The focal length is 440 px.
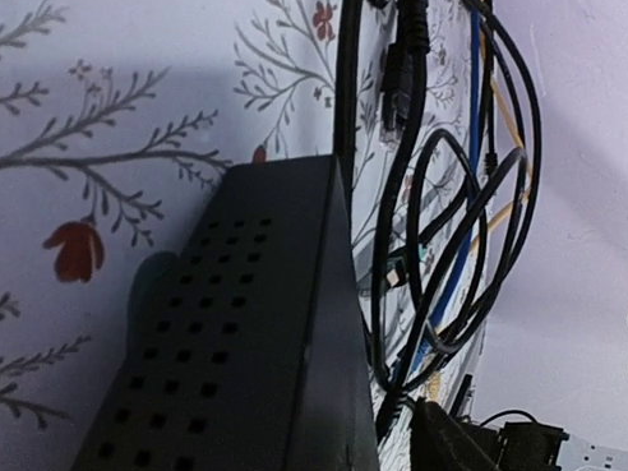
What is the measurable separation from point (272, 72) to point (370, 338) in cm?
11.7

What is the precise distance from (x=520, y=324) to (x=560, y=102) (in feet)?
1.15

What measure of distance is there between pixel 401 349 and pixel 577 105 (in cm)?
40.2

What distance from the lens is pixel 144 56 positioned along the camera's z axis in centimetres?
7.2

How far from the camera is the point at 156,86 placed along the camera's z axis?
0.08m

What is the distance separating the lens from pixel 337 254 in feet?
0.28

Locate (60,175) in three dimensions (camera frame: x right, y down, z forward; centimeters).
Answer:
(-4.2, -0.9, 6.3)

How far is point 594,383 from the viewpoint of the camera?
0.60 meters

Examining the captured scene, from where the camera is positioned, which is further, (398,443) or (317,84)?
(398,443)

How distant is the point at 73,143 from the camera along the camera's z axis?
0.06m

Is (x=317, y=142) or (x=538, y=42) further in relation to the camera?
(x=538, y=42)

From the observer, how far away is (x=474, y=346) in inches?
22.72

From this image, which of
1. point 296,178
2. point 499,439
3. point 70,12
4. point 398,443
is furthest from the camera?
point 499,439

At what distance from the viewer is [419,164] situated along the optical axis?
0.18 metres

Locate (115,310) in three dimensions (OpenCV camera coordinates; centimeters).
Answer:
(-3.8, 1.5, 7.7)

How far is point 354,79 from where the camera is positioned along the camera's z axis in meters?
0.11

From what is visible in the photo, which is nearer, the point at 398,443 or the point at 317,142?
the point at 317,142

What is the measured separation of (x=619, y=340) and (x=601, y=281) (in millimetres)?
117

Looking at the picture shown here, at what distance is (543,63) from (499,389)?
1.841 feet

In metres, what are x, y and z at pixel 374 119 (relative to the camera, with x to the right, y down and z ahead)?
(0.023, -0.044, 0.162)

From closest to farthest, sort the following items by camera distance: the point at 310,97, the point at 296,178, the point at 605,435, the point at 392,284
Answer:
1. the point at 296,178
2. the point at 310,97
3. the point at 392,284
4. the point at 605,435

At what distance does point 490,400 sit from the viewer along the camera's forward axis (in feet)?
2.42

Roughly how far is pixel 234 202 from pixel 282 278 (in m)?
0.03
